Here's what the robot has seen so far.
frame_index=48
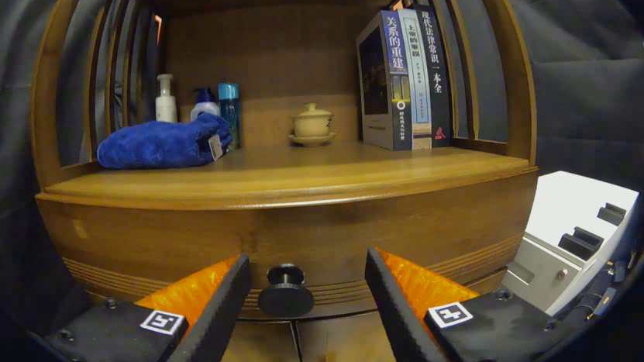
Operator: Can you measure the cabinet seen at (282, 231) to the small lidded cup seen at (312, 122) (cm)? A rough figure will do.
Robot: It's about 30 centimetres.
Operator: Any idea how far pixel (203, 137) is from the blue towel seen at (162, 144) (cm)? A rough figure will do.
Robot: They're about 6 centimetres apart.
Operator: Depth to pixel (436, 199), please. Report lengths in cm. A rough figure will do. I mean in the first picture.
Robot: 20 centimetres or so.
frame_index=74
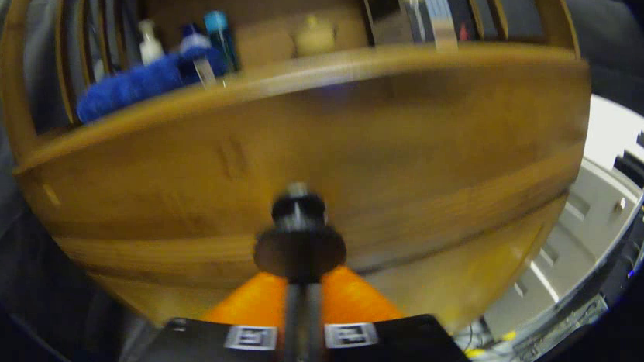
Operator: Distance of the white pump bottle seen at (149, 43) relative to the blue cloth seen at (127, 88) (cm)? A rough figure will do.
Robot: 25 centimetres
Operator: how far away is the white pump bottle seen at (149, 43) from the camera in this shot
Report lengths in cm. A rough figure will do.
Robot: About 33 centimetres.
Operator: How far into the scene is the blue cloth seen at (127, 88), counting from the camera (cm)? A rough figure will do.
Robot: Roughly 20 centimetres from the viewpoint.
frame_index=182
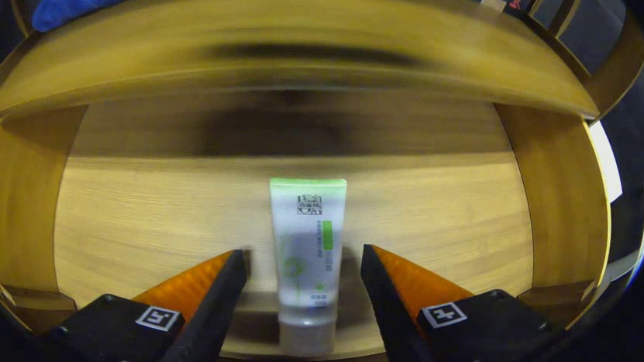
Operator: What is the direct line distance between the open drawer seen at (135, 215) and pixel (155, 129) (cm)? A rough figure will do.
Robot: About 10 centimetres, straight-line.
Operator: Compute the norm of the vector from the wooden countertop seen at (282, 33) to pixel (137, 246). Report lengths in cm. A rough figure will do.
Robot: Best guess: 20 centimetres.
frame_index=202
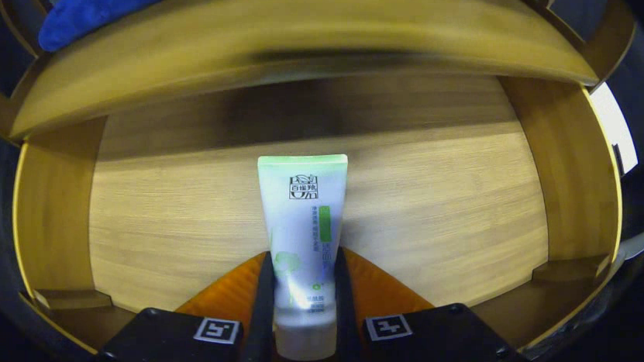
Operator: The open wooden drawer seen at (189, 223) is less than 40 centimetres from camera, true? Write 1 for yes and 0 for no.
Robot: 1
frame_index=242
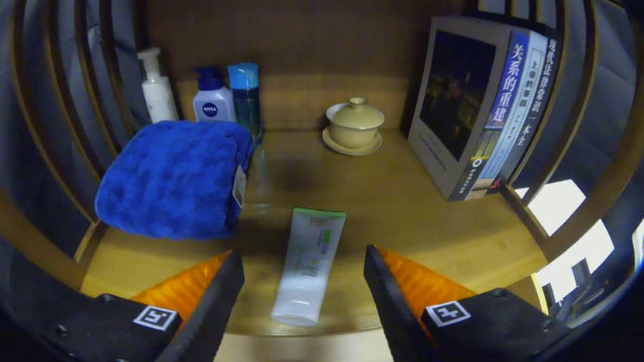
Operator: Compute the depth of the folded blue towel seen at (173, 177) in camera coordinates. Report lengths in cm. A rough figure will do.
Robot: It's about 24 centimetres away.
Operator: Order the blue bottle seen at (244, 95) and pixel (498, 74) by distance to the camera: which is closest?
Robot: Looks like pixel (498, 74).
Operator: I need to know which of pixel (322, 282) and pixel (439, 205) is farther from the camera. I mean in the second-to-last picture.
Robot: pixel (439, 205)
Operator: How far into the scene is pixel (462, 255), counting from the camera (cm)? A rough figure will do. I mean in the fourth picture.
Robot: Pixel (462, 255) sits about 19 centimetres away.
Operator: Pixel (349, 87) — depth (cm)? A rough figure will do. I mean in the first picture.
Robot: Looks like 53 centimetres.
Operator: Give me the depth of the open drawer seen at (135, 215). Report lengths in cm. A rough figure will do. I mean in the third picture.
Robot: Maybe 17 centimetres.
